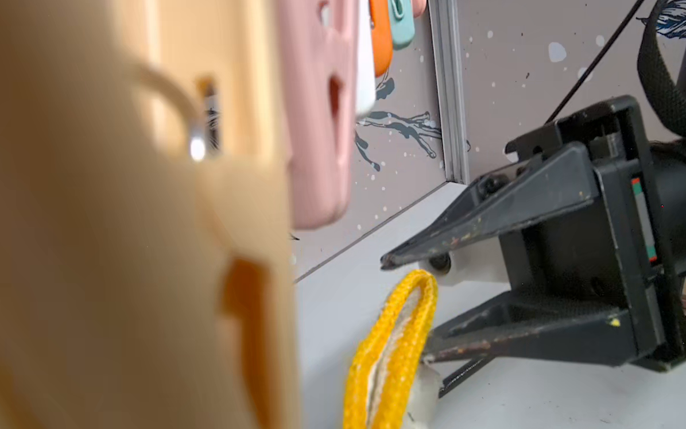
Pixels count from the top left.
| pixel 502,33 distance from lens | 750 mm |
| range to pixel 606,145 | 141 mm |
| depth to pixel 403,177 | 885 mm |
| depth diff pixel 607,352 - pixel 351,400 | 52 mm |
